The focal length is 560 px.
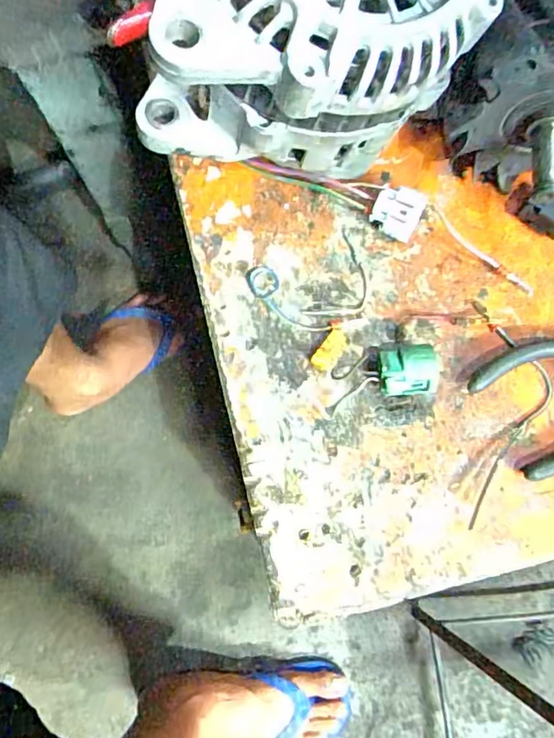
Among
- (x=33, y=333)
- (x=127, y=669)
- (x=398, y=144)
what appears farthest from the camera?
(x=127, y=669)

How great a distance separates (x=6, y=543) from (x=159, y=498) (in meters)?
0.212

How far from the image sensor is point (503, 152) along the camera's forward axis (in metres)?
0.327

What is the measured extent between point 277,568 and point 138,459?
547 mm

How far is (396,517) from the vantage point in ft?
0.949

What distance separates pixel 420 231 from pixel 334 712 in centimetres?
60.6

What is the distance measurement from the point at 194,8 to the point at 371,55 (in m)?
0.075

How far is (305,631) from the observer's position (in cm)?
73.3

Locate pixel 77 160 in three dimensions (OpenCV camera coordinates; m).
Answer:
(-0.211, -0.221, 0.590)

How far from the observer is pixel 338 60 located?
0.747 feet

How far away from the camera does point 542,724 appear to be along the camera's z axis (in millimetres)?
708

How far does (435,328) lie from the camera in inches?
12.56

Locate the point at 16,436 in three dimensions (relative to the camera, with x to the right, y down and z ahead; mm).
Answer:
(-366, 95, 785)

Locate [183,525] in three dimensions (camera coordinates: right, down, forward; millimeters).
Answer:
(-127, 214, 763)

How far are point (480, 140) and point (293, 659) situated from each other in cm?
64.9

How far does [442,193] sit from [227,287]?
0.145 metres

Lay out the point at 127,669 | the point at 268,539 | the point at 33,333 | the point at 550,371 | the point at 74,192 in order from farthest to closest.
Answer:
the point at 74,192 → the point at 127,669 → the point at 33,333 → the point at 550,371 → the point at 268,539

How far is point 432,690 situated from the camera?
2.351ft

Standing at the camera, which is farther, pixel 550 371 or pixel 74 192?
pixel 74 192

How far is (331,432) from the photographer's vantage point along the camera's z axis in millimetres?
301

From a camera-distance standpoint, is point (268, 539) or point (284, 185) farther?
point (284, 185)

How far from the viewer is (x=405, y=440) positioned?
0.301 meters
